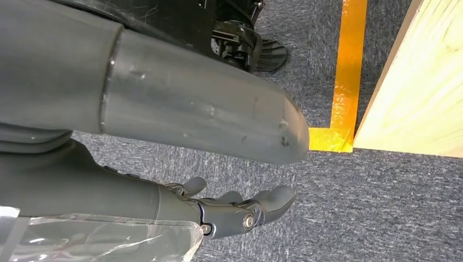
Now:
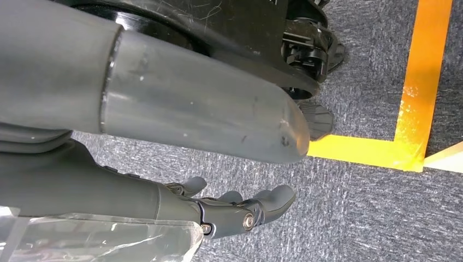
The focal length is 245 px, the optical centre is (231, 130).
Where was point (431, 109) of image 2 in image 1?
[356, 99]
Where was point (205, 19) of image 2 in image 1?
[144, 17]
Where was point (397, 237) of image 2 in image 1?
[336, 210]
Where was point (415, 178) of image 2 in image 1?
[347, 158]
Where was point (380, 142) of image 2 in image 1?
[319, 129]
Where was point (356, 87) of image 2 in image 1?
[298, 83]
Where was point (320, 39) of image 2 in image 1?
[245, 36]
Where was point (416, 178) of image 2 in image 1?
[348, 157]
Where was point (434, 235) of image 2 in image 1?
[363, 204]
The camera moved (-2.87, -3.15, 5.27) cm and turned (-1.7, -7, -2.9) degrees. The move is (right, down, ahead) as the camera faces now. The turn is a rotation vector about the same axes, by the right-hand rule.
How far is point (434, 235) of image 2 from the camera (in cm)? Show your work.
Match in image 1: (363, 204)
Lens distortion: small
Without the rotation = (363, 204) rotated by (1.7, 7, 2.9) degrees = (399, 209)
Parallax in x = 399 - 434 = -35 px
Pixels from centre = 399 - 231 = 168 px
Depth = (focal length × move right - pixels from centre × move ahead) / parallax = (245 × (-2.87) - 168 × 5.27) / (-35) = (-703.15 - 885.36) / (-35) = -1588.51 / (-35) = 45.4 cm
